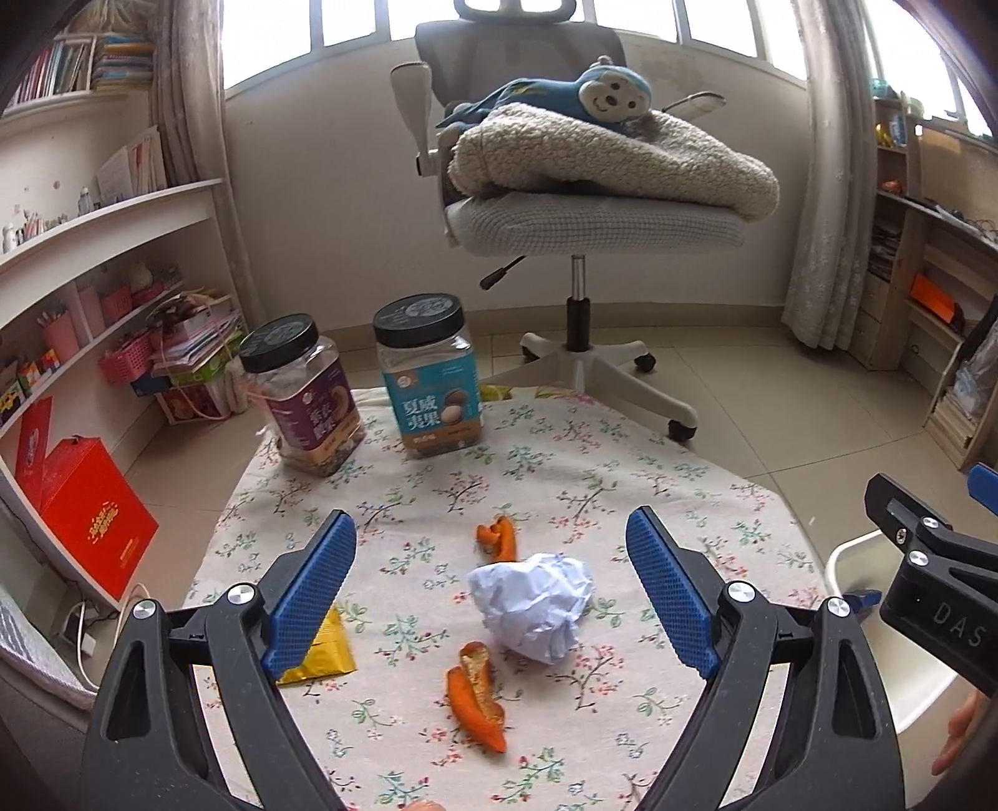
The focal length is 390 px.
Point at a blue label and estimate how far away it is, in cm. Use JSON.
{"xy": [435, 401], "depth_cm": 39.1}
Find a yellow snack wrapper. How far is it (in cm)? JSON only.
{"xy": [330, 657], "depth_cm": 23.4}
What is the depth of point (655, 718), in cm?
18.5
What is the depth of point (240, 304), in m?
1.092
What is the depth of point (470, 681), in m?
0.220
